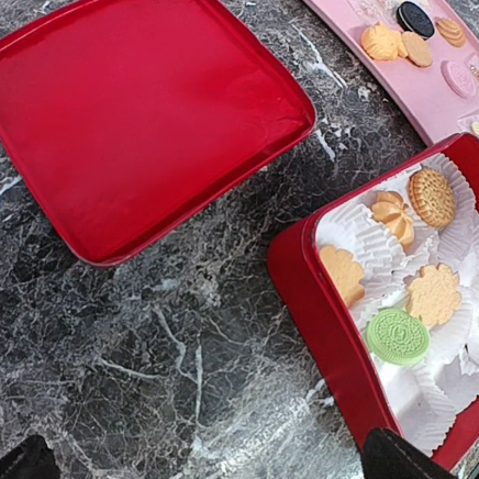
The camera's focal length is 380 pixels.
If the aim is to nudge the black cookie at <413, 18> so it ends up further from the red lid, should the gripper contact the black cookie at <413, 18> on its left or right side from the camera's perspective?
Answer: Left
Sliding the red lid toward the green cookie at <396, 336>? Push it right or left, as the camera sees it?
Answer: Right
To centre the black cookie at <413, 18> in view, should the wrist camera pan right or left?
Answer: Right
